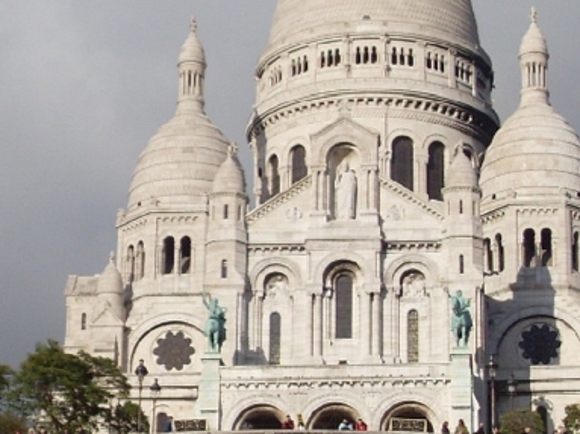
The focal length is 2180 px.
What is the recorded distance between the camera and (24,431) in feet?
220

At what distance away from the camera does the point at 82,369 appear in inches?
3088

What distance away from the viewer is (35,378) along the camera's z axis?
3061 inches

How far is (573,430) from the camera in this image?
256 ft

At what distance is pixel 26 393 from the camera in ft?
259

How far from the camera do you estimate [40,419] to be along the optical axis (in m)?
77.3

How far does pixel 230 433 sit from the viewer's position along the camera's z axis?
5100cm
